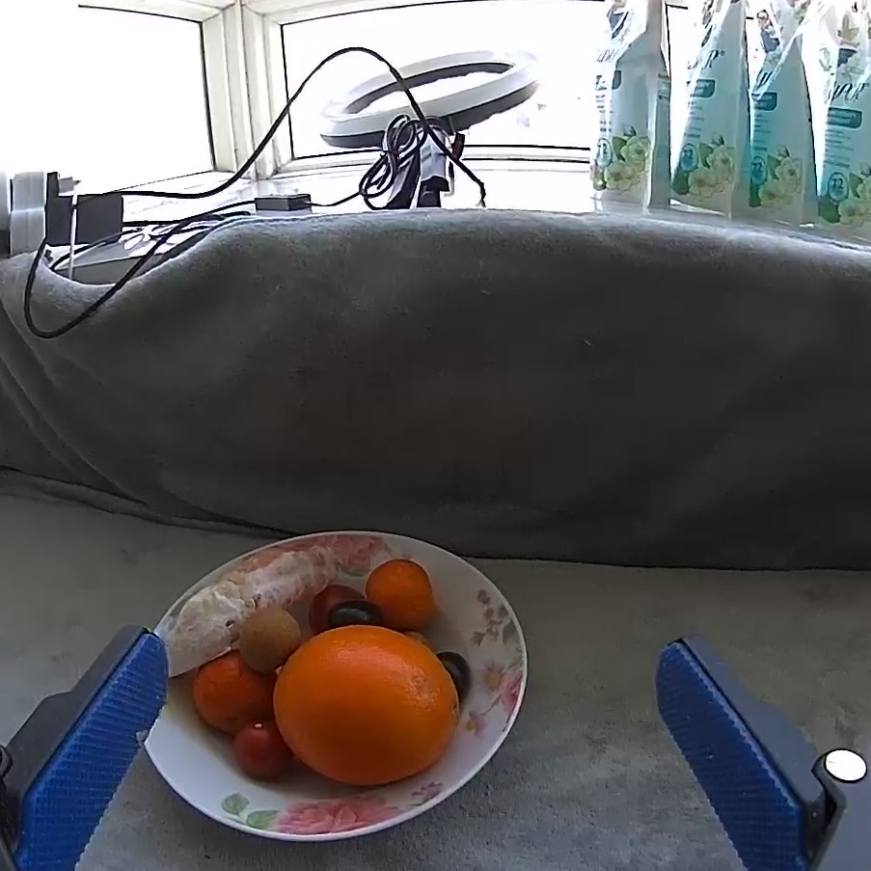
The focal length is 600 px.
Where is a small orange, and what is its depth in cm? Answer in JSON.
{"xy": [401, 587], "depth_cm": 27.6}
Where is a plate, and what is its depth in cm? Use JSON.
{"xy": [305, 804], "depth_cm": 20.5}
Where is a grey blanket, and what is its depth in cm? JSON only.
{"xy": [476, 382], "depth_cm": 30.0}
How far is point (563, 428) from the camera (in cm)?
30.4
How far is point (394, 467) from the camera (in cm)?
33.9
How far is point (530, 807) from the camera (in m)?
0.214
